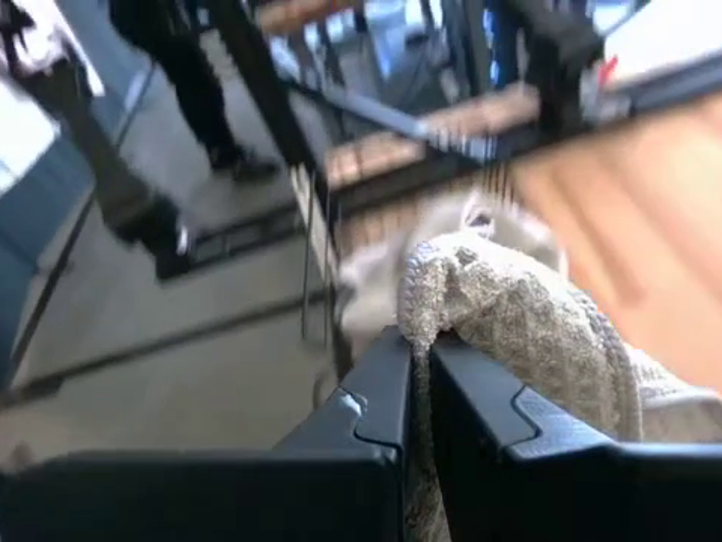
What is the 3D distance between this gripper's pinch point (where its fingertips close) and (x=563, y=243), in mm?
517

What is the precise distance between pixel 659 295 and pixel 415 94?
5.880ft

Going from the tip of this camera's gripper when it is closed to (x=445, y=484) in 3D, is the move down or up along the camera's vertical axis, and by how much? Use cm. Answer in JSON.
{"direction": "down", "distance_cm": 1.9}

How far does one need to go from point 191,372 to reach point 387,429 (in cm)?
191.8

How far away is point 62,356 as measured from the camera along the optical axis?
85.08 inches

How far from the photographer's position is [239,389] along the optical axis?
1.71 metres

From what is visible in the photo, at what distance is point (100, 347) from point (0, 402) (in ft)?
1.50

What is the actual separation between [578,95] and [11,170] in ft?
9.89

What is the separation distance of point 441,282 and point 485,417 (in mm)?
42

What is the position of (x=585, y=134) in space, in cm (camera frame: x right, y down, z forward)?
(32.1, -19.4, 68.2)

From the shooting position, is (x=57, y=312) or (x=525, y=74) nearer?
(x=525, y=74)

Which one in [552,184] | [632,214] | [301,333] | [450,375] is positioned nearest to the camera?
[450,375]

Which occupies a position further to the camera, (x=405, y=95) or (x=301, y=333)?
(x=405, y=95)

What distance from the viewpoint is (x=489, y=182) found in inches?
27.05

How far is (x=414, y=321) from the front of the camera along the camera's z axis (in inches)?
3.89

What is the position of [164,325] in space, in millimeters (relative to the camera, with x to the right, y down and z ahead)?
(-816, 229, 2072)

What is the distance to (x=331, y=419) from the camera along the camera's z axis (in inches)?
2.54

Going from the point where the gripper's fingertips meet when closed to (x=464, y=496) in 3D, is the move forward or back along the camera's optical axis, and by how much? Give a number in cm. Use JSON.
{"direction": "back", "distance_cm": 3.4}

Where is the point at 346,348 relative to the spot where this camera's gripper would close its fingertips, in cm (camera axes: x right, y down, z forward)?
(-2.9, 6.1, 39.6)

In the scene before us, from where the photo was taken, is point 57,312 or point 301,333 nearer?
point 301,333

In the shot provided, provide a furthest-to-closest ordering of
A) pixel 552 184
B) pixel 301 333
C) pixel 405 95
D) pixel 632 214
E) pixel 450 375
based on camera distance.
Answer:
pixel 405 95 > pixel 301 333 > pixel 552 184 > pixel 632 214 > pixel 450 375

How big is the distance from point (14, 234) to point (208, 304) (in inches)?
52.11

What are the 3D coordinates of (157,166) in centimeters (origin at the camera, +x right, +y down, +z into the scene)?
(-126.6, -65.2, 308.9)

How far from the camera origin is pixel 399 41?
2.50 meters

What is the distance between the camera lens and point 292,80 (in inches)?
22.90

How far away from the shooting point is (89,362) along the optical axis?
2.08 m

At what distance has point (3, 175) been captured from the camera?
2.65 m
